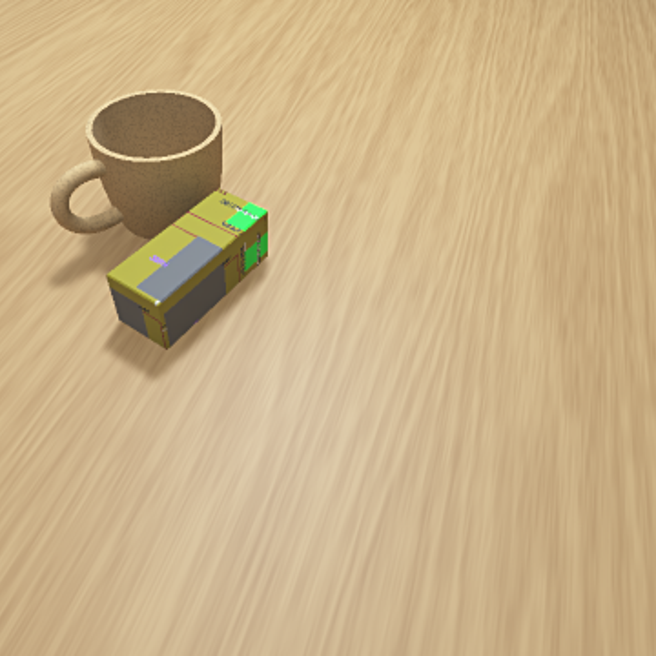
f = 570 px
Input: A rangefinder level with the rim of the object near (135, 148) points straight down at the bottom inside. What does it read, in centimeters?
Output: 6
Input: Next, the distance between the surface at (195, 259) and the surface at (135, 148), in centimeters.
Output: 12
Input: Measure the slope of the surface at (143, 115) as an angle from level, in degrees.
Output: 88
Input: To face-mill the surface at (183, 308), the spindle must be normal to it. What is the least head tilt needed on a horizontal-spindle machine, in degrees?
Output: 0
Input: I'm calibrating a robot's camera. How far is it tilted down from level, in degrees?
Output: 49
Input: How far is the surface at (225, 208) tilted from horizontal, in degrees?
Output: 0
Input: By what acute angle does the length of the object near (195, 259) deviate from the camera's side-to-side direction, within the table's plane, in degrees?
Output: 58
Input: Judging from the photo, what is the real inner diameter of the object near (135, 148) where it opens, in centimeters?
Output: 7
